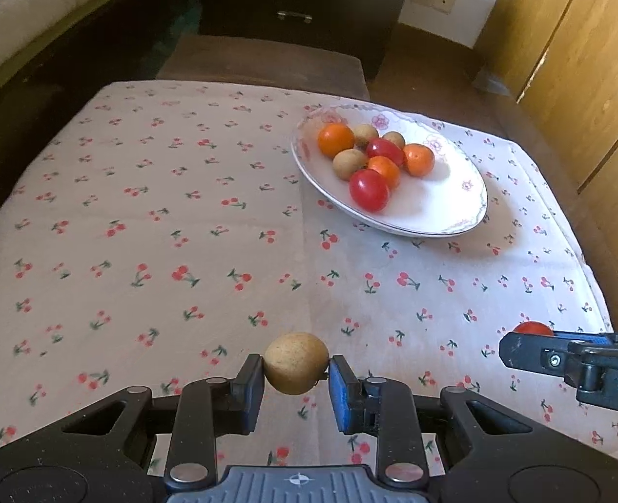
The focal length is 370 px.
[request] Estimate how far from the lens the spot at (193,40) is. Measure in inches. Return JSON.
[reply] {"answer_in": 18.6}
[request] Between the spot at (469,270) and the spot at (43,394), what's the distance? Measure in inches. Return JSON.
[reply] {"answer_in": 12.8}
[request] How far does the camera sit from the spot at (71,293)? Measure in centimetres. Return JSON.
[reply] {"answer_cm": 20.1}
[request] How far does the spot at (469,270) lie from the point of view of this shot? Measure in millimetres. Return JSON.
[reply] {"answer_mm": 290}
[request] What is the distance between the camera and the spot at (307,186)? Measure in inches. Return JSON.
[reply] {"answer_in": 12.3}
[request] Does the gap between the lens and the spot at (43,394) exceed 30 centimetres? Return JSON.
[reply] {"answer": false}
